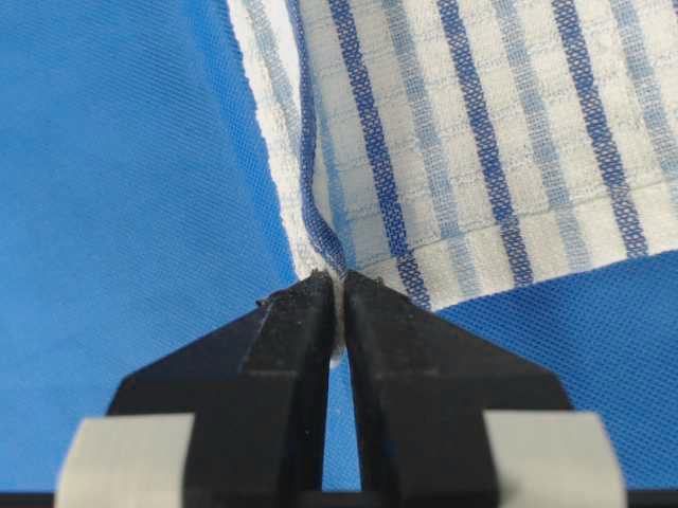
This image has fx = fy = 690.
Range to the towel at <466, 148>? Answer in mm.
190 millimeters
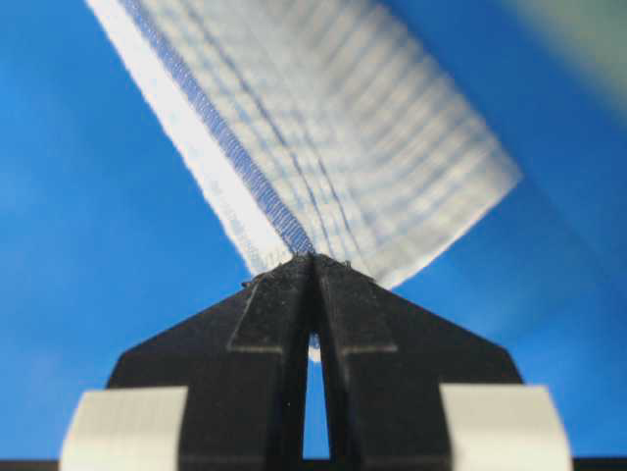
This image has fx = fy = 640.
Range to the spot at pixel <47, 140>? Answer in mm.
344 millimeters
